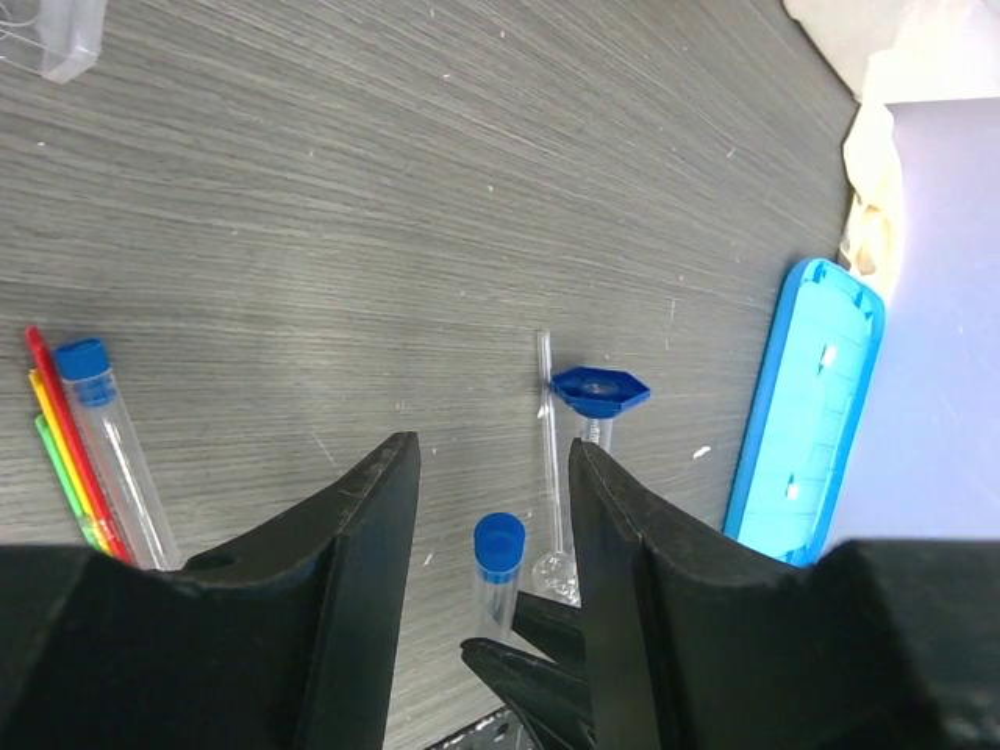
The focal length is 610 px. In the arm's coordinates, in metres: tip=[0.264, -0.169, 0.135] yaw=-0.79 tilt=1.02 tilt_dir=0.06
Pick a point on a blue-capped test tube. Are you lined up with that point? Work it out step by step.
Blue-capped test tube: pixel (497, 538)
Where the gripper would land, going straight down: (257, 380)
Gap right in the image: about -0.003 m
Gap up in the image: about -0.021 m
Image right, in the arm's axes = (cos(yaw), sin(yaw)) = (cos(-0.79), sin(-0.79)) = (0.704, -0.710)
Image up, in the arm's axes = (-sin(yaw), cos(yaw)) = (0.710, 0.704)
Move = gap right * image right + gap up * image up = -0.003 * (0.704, -0.710) + (-0.021) * (0.710, 0.704) = (-0.017, -0.013) m
Goal = tip + move = (0.264, -0.169) + (-0.017, -0.013) = (0.247, -0.182) m
Length of the move = sqrt((-0.017)^2 + (-0.013)^2) = 0.021 m
Lined up (within 0.02 m)? 0.021 >= 0.02, so no
